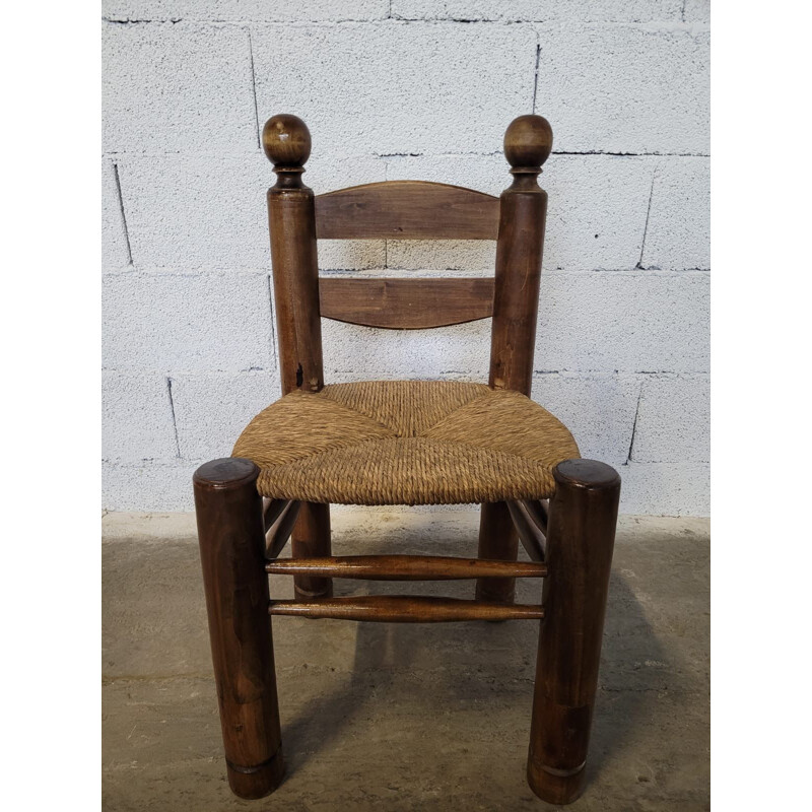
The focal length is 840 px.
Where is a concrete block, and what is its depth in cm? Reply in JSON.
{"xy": [398, 84], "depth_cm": 141.1}
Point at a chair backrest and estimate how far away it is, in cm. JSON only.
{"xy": [406, 224], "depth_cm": 126.6}
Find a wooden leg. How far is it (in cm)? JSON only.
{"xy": [240, 622], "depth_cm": 100.8}
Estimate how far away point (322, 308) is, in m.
1.303
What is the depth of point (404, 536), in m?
1.711
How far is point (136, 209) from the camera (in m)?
1.507
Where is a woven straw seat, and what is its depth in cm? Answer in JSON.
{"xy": [407, 445], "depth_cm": 108.4}
